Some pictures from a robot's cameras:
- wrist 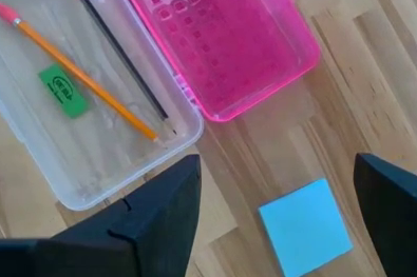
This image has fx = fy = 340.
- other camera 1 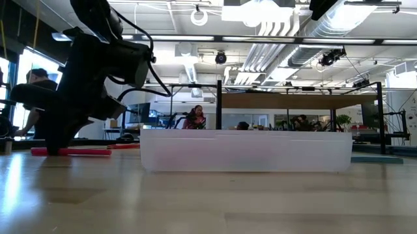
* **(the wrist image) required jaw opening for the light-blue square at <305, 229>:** 0.078 m
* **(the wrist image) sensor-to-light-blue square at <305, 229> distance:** 0.344 m
